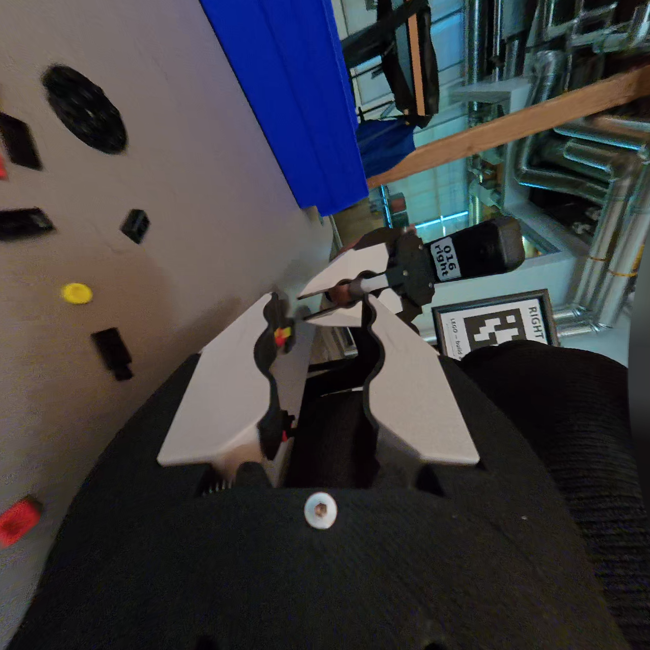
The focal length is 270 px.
Depth-wise, of the point at (358, 331) and the point at (626, 575), the nearer is the point at (626, 575).
From the camera's viewpoint, the closer of the point at (255, 441) and the square black-and-white marker located at (496, 322) is the point at (255, 441).
The distance between the lens and the point at (552, 258) is 272 cm.
distance from the point at (552, 258) to the square black-and-white marker located at (496, 322) is roughly 269 cm
The point at (478, 283) has a depth from the camera of 294 cm.
As the crow flies, the point at (71, 189) to the point at (478, 283) is 335 cm.
